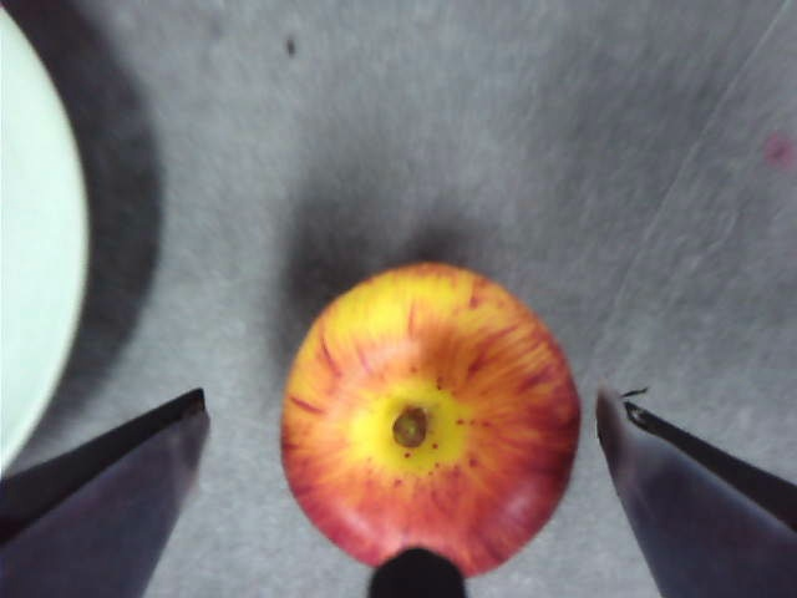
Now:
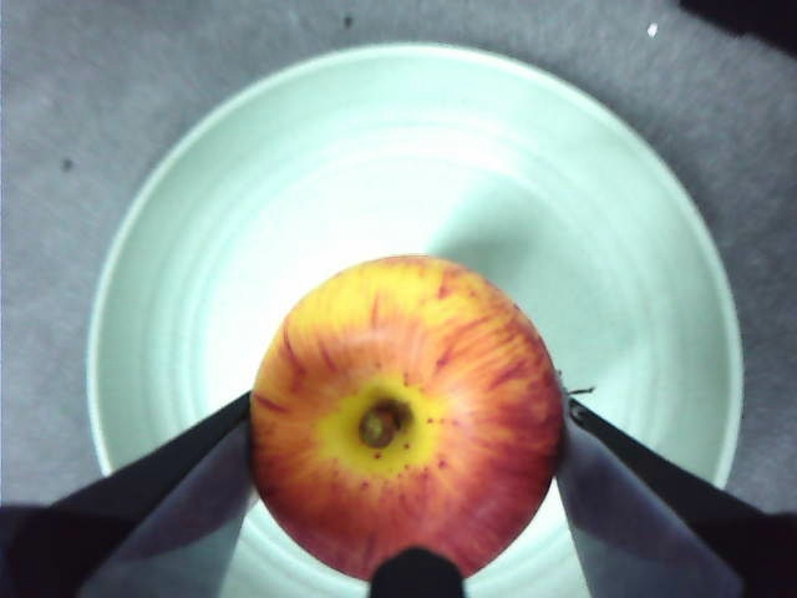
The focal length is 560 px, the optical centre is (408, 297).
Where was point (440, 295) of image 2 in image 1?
moved
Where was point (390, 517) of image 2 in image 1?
moved
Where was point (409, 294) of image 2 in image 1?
moved
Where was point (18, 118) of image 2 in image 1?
out of view
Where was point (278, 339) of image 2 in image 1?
moved
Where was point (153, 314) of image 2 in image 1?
out of view
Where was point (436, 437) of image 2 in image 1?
moved
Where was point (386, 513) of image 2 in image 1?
moved
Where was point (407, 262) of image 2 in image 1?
moved
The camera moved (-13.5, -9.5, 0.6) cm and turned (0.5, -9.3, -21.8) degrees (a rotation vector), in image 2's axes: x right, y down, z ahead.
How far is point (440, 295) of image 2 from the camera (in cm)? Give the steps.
In image 1: it moved, so can't triangulate
Estimated depth ≈ 11.6 cm
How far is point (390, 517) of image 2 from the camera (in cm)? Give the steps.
In image 1: it moved, so can't triangulate
Estimated depth ≈ 11.0 cm
